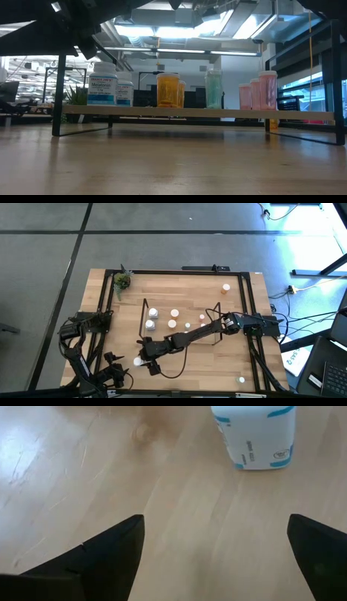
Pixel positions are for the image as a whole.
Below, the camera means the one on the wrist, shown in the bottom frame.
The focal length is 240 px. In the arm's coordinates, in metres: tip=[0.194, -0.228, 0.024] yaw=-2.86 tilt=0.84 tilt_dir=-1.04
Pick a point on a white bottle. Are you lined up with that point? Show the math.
White bottle: pixel (254, 409)
Where the gripper would land if lowered straight down: (225, 543)
Error right in the image ≈ 0.023 m
Error up in the image ≈ 0.038 m
Image right, in the arm's axes = (cos(yaw), sin(yaw)) = (cos(-2.86), sin(-2.86)) = (-0.961, -0.278)
Image up, in the arm's axes = (-sin(yaw), cos(yaw)) = (0.278, -0.961)
Move = error right · image right + error up · image up = 0.023 · (-0.961, -0.278) + 0.038 · (0.278, -0.961) = (-0.012, -0.043) m
New position = tip + move = (0.194, -0.228) + (-0.012, -0.043) = (0.182, -0.271) m
Distance to move = √((-0.012)² + (-0.043)²) = 0.045 m
Lined up (within 0.02 m)? 0.045 ≥ 0.02, so no
